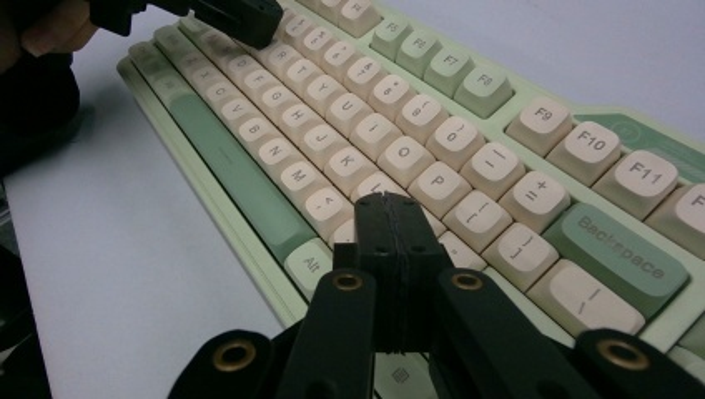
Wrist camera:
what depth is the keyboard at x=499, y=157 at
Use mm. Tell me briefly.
Around 133 mm.
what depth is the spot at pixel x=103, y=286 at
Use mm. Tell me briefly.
Around 174 mm.
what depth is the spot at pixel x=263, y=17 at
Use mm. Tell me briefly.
Around 180 mm.
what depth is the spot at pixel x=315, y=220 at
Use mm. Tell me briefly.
Around 140 mm.
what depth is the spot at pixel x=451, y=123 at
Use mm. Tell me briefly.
Around 145 mm.
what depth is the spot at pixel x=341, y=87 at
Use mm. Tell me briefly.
Around 173 mm.
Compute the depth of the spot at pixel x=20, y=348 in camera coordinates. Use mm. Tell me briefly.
Approximately 267 mm.
